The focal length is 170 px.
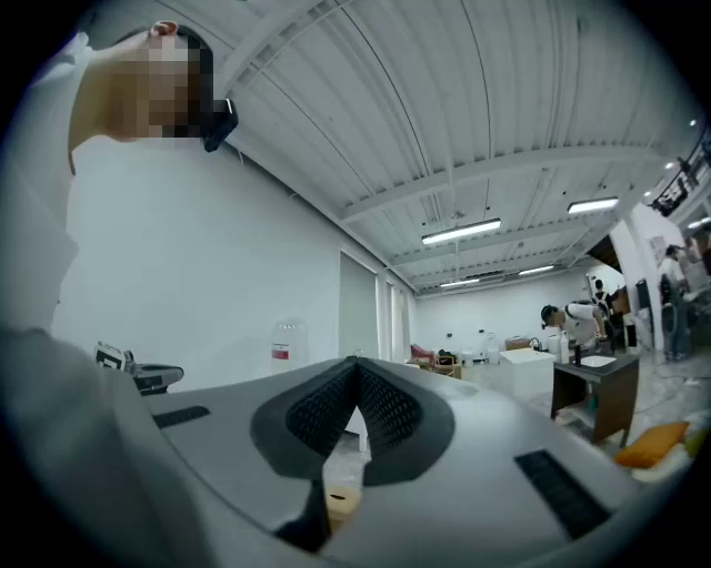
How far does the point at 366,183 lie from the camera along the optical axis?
1.986 meters

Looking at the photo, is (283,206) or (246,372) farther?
(283,206)

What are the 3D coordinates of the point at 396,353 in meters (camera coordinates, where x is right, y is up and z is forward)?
(1.010, -1.959, 4.142)

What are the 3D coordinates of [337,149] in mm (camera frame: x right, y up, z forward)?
(-216, 1382, 1522)

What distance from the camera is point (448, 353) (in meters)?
3.762

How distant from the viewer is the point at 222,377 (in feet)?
2.975

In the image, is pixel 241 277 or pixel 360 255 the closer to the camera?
pixel 241 277

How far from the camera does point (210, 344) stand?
0.907m

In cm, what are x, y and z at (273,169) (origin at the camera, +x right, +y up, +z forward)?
(-87.6, 115.1, 147.1)

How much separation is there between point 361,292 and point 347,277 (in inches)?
20.48

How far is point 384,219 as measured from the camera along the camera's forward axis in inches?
106.66

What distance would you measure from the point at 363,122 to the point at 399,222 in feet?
5.769

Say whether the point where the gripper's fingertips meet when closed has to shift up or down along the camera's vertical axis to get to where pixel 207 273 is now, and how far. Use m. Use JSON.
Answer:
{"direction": "up", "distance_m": 0.093}

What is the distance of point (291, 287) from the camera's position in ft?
5.478

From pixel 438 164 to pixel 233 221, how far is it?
222.6cm

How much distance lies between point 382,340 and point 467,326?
3.093m

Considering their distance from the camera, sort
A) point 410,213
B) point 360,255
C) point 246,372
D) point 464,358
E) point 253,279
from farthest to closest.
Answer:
point 464,358 → point 360,255 → point 410,213 → point 253,279 → point 246,372

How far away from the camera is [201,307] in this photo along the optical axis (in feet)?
2.991

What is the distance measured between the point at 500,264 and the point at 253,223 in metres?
5.694

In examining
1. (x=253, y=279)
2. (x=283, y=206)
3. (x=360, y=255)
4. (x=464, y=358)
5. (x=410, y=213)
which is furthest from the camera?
(x=464, y=358)

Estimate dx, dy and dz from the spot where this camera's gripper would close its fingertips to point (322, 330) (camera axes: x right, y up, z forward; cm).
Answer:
(-40.5, -55.4, 181.4)

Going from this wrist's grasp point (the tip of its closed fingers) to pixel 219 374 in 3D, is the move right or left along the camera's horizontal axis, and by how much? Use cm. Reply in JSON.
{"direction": "left", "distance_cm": 97.0}

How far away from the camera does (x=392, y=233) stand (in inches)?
123.37

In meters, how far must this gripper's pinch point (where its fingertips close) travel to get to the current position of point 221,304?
1.377

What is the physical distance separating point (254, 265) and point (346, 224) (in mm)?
1521

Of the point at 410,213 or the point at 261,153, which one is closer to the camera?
the point at 261,153

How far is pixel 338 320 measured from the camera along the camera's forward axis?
7.298ft
